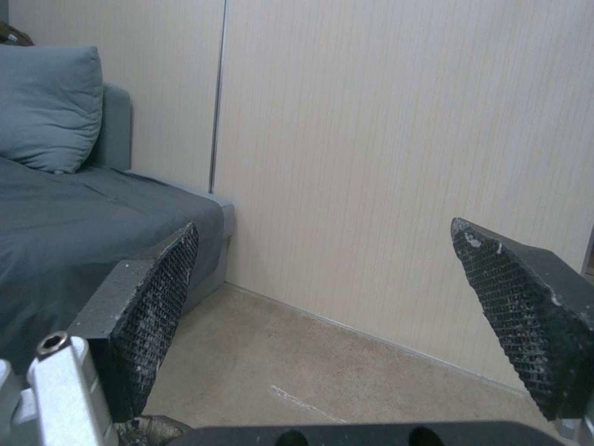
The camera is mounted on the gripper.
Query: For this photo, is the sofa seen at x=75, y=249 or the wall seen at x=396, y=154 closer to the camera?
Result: The sofa.
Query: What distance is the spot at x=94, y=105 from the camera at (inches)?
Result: Approximately 50.3 in.
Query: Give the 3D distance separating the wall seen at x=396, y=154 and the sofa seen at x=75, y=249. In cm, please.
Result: Approximately 96.9 cm.
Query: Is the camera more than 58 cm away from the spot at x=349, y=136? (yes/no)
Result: Yes.
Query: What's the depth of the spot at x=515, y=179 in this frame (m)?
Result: Approximately 0.949 m.
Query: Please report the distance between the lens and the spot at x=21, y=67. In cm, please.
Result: Approximately 123.9 cm.
